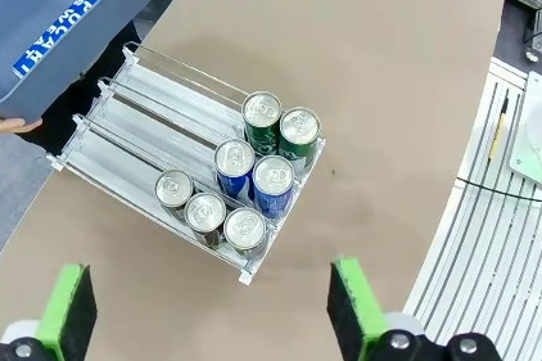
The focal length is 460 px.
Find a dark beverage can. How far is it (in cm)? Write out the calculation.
Pixel: (234, 157)
Edge pixels: (216, 170), (251, 170)
Size in the image = 251 - 216 = 35 px
Physical size ≈ 4.3 cm
Distance = focal length × physical size / size in the image = 460 × 4.3 / 35 = 56.5 cm
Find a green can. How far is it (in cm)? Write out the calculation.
Pixel: (301, 123)
Edge pixels: (281, 139), (315, 141)
Size in the image = √((315 - 281)² + (141 - 139)²) = 34 px
Physical size ≈ 4.4 cm
Distance = focal length × physical size / size in the image = 460 × 4.4 / 34 = 59.5 cm
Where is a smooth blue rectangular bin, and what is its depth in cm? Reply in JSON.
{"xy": [37, 8], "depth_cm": 60.9}
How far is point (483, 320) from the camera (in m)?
0.684
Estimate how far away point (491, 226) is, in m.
0.753
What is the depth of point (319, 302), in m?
0.623
